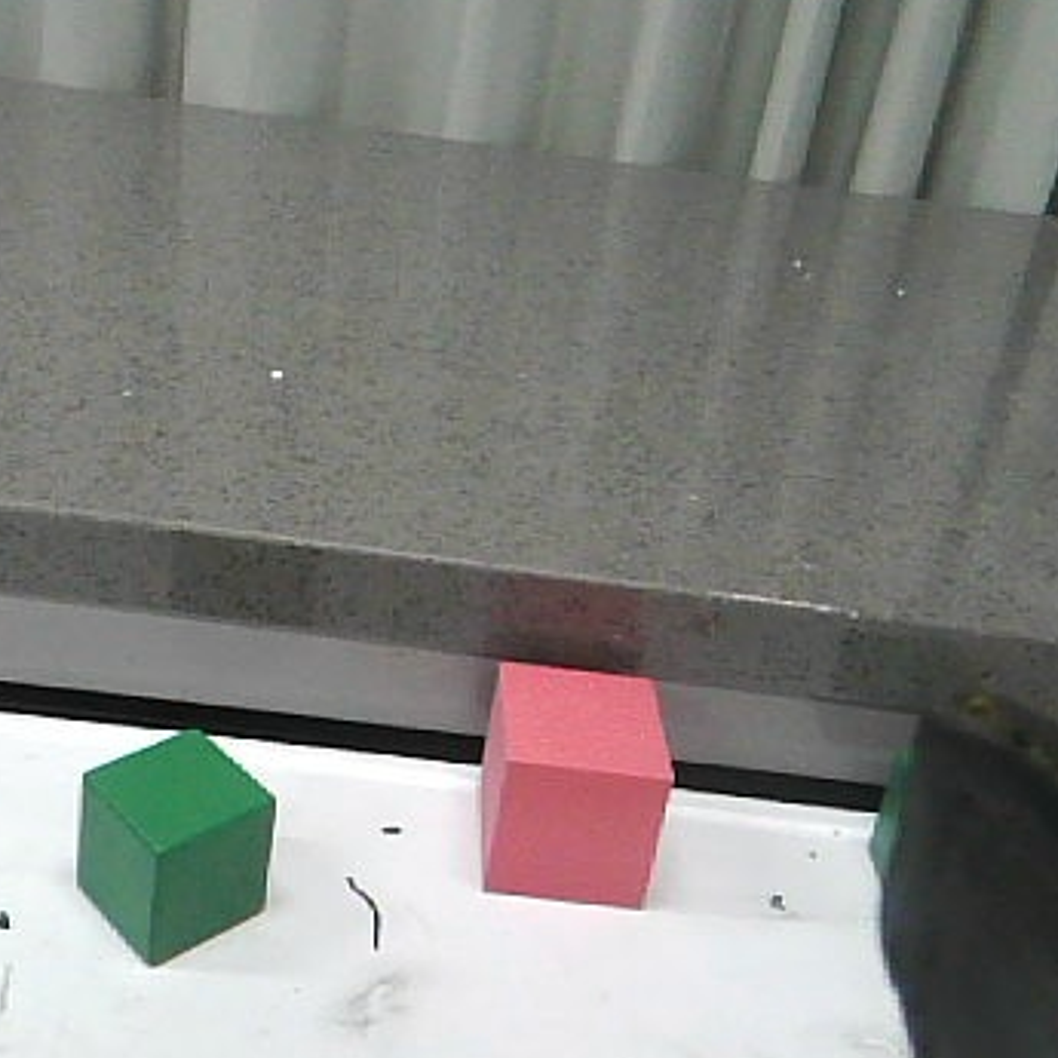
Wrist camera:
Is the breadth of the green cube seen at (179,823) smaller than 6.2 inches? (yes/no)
yes
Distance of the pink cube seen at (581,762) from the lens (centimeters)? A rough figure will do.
The camera is 53 centimeters from the pink cube seen at (581,762).
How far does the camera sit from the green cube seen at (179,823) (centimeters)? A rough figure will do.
49 centimeters from the camera.
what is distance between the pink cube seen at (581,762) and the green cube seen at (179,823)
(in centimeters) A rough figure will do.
Looks like 14 centimeters.
